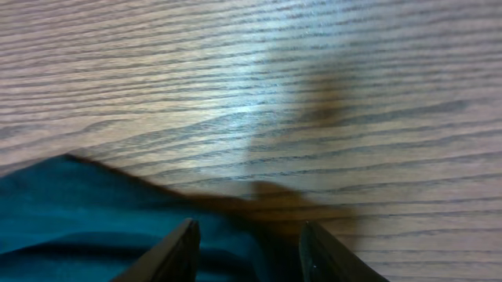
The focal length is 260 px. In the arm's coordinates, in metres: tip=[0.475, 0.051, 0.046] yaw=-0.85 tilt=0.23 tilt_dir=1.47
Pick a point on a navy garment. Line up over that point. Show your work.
Navy garment: pixel (86, 218)
Where the gripper would land: (264, 177)
Gap right in the image ≈ -0.113 m
Gap up in the image ≈ -0.034 m
Image right, in the arm's axes = (cos(yaw), sin(yaw)) = (cos(-0.85), sin(-0.85)) = (0.660, -0.751)
Image up, in the arm's axes = (-sin(yaw), cos(yaw)) = (0.751, 0.660)
Move = gap right × image right + gap up × image up = -0.113 × (0.660, -0.751) + (-0.034) × (0.751, 0.660) = (-0.100, 0.062) m
Target = tip + move = (0.475, 0.051) + (-0.100, 0.062) = (0.375, 0.113) m
Length of the move = √((-0.100)² + 0.062²) = 0.118 m
Lined up to begin with (within 0.02 m)? 0.118 ≥ 0.02, so no
